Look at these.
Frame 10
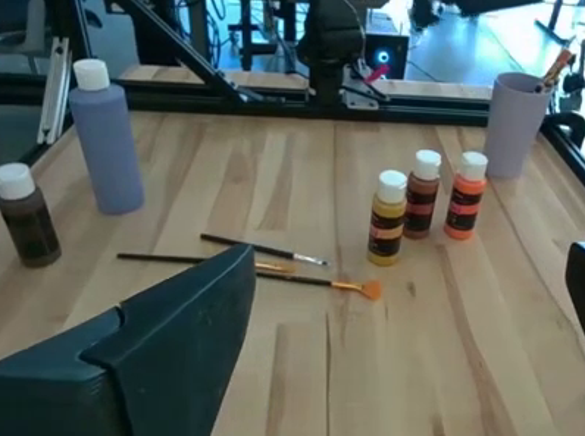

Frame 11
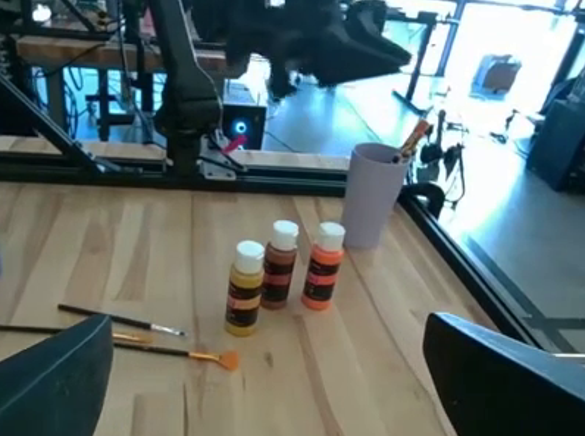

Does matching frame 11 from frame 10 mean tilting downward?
no
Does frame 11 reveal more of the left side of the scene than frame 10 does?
no
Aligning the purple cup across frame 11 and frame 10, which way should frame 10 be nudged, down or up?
down
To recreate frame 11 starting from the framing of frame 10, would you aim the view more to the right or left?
right
